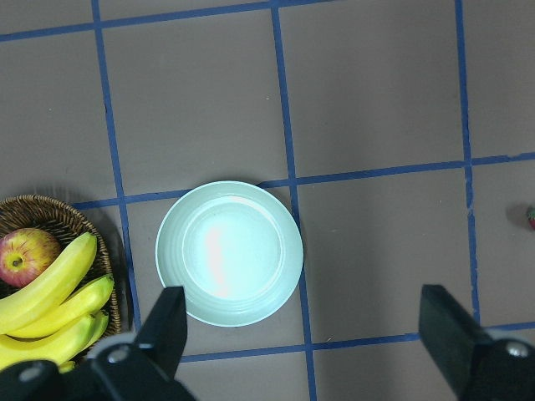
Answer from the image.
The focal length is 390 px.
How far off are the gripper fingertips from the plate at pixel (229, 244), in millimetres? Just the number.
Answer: 382
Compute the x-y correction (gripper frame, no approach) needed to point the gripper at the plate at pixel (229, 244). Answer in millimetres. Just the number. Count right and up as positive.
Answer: (-81, -99)
